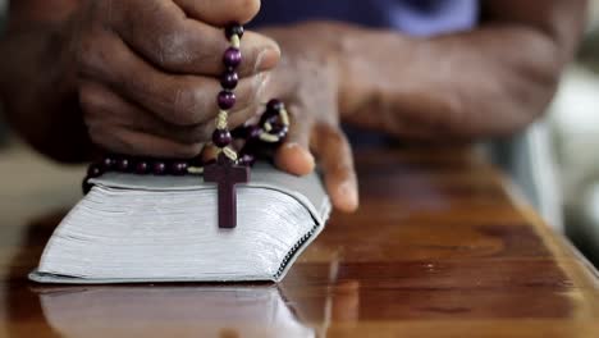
Estimate depth: the rosary located at x=222, y=140. I need it in millimetres. Answer: 838
Estimate depth: the crucifix located at x=227, y=187. I need it in millimetres. Answer: 825
Estimate depth: the point at x=227, y=209. I need it in millimetres. Answer: 822
Estimate depth: the point at x=348, y=88. I need it in millimetres. Answer: 1154
